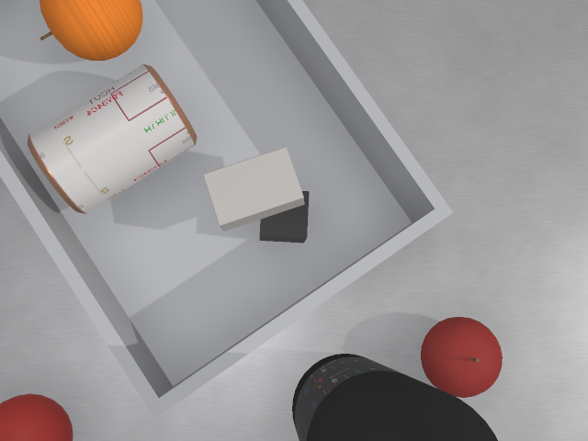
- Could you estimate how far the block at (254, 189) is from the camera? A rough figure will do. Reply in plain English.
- In this image, the depth of the block at (254, 189) is roughly 47 cm.
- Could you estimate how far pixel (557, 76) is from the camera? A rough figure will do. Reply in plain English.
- In this image, the depth of pixel (557, 76) is roughly 57 cm.
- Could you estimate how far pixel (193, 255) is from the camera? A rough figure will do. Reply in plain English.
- In this image, the depth of pixel (193, 255) is roughly 52 cm.
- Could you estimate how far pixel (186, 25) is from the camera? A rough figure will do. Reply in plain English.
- In this image, the depth of pixel (186, 25) is roughly 55 cm.
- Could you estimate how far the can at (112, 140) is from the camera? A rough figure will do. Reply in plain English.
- In this image, the depth of the can at (112, 140) is roughly 46 cm.
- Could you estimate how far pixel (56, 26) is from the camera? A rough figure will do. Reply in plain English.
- In this image, the depth of pixel (56, 26) is roughly 48 cm.
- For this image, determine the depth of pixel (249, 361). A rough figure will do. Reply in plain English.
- The z-distance from the camera to pixel (249, 361) is 52 cm.
